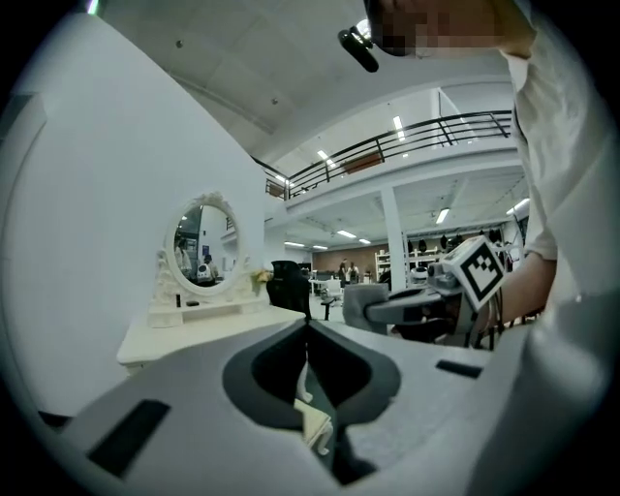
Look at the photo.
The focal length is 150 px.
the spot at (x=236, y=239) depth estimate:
1.061m
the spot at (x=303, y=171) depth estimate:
3.609m
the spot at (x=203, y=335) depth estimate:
0.519m
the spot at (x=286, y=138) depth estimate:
3.740m
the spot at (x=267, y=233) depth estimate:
4.305m
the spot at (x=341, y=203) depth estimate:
2.964m
